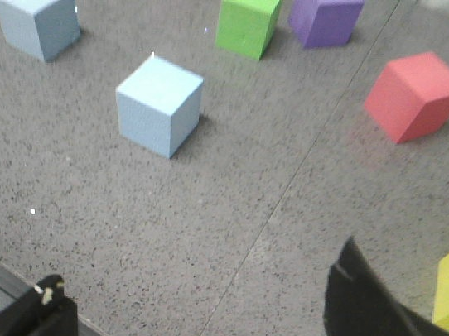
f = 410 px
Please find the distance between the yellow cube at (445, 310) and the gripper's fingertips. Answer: 28.7 cm
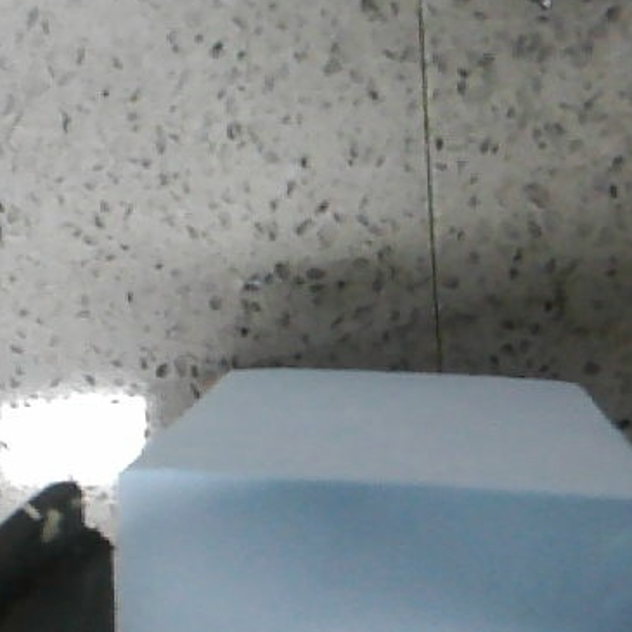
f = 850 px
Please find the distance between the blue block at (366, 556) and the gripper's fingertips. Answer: 2.6 cm
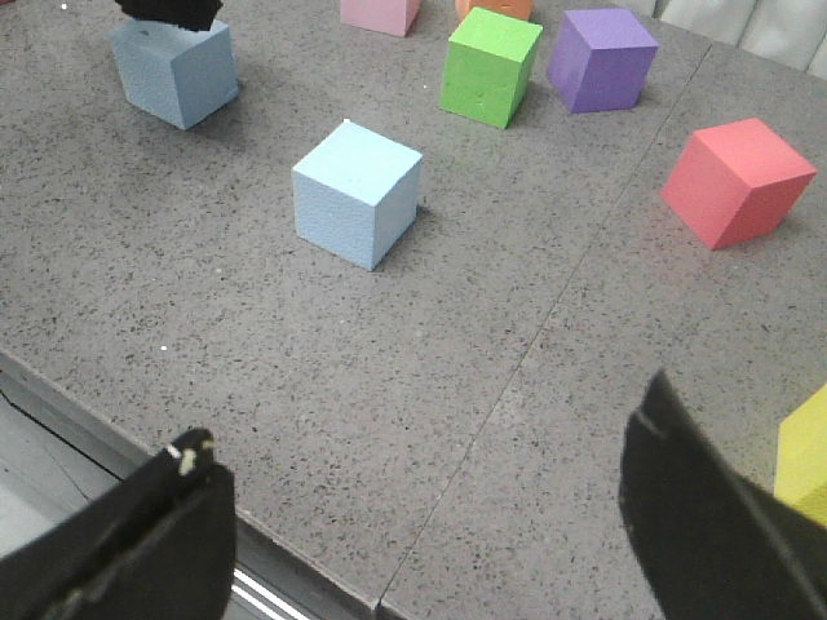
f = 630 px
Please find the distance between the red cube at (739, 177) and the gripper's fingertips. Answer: 38.8 cm
